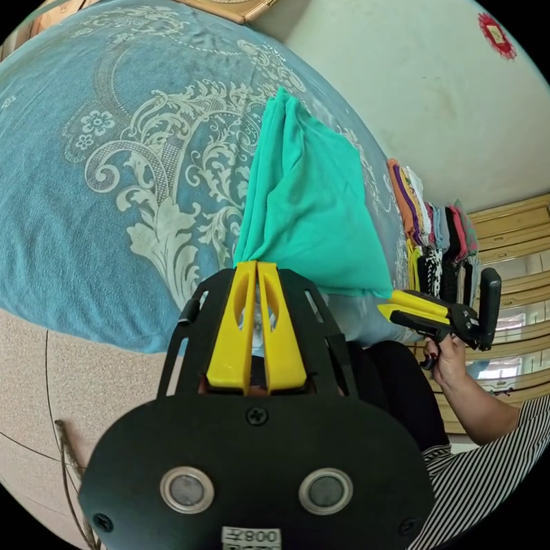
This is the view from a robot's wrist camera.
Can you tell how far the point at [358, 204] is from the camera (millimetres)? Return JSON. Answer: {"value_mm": 457}
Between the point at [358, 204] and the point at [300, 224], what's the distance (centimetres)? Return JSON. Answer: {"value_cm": 26.0}
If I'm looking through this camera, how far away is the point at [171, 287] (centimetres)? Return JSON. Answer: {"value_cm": 18.0}
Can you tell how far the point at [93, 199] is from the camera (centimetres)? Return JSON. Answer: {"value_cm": 13.1}
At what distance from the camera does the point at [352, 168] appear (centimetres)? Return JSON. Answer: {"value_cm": 47.1}
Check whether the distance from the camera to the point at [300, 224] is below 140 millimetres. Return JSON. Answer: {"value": false}
